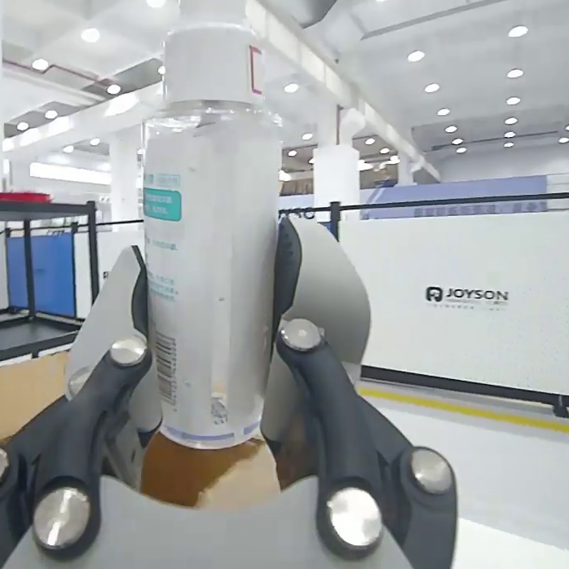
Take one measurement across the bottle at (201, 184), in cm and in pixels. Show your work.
Physical size ~ 3.5 cm
Edges: (144, 182), (277, 188)
Apparent size = sqrt((277 - 144)**2 + (188 - 182)**2) = 133 px
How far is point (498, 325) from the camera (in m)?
2.087
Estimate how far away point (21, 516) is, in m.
0.063
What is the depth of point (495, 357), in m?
2.099
